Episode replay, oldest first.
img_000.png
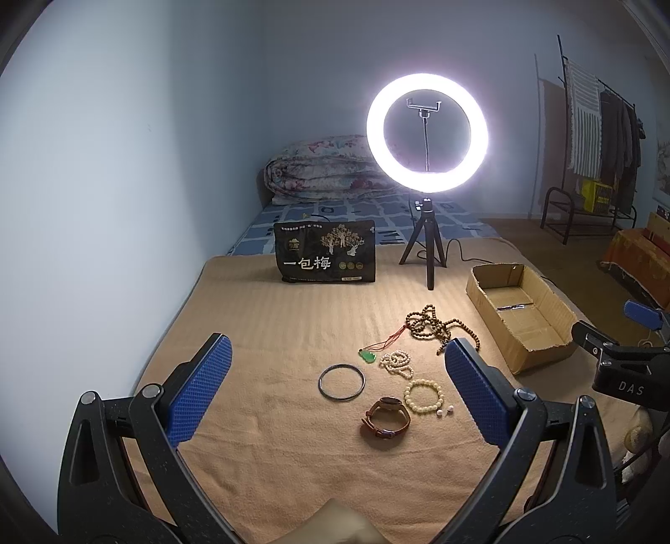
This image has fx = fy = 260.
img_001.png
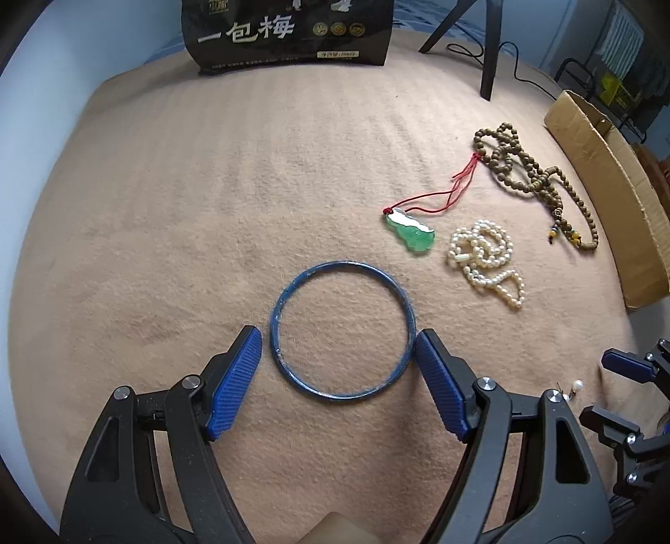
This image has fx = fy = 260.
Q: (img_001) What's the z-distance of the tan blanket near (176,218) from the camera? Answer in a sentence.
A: The z-distance from the camera to the tan blanket near (176,218) is 14.2 centimetres.
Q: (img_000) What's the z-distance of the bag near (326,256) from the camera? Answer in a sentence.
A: The depth of the bag near (326,256) is 59.8 centimetres.
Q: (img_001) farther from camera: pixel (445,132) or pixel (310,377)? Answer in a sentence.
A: Seen from the camera, of pixel (445,132) and pixel (310,377) the further one is pixel (445,132).
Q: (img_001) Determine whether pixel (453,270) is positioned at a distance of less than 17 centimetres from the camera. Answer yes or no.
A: yes
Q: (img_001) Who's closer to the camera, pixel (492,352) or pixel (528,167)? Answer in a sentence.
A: When pixel (492,352) and pixel (528,167) are compared by distance to the camera, the closer is pixel (492,352).
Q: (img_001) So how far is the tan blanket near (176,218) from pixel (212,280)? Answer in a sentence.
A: The distance of the tan blanket near (176,218) from pixel (212,280) is about 5.4 centimetres.
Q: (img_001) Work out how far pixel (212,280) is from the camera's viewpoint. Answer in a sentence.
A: The camera is separated from pixel (212,280) by 12.8 centimetres.
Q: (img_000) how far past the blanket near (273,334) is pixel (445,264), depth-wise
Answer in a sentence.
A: The difference in camera distance, pixel (445,264) minus the blanket near (273,334), is 17.6 centimetres.
